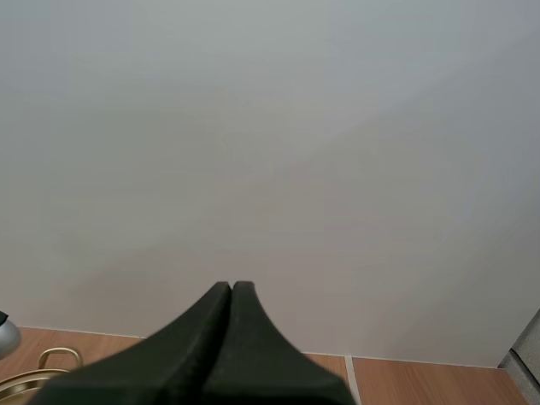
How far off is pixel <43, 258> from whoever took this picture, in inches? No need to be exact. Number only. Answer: 19
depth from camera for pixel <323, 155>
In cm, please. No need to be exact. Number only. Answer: 37
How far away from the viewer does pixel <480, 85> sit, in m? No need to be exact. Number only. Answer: 0.33
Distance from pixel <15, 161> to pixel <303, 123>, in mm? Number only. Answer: 345
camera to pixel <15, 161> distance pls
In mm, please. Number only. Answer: 395
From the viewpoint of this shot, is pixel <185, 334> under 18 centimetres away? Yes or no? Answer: yes
